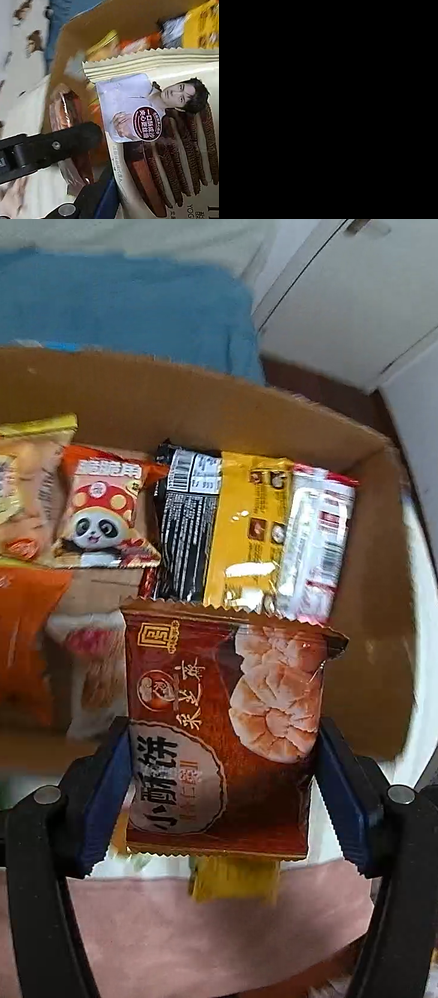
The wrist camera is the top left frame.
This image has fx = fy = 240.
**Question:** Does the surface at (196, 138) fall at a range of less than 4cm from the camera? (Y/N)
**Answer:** N

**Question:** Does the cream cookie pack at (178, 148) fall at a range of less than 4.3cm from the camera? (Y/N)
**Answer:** N

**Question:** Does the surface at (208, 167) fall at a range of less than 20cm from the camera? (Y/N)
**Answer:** Y

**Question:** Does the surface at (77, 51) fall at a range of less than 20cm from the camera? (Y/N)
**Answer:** N

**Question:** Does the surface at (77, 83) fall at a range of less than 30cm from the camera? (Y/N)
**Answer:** N

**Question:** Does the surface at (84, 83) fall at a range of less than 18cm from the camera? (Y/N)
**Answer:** N

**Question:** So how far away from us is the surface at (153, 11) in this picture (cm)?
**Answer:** Roughly 33.5cm

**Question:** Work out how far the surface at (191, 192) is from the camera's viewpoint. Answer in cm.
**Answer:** Roughly 9.5cm

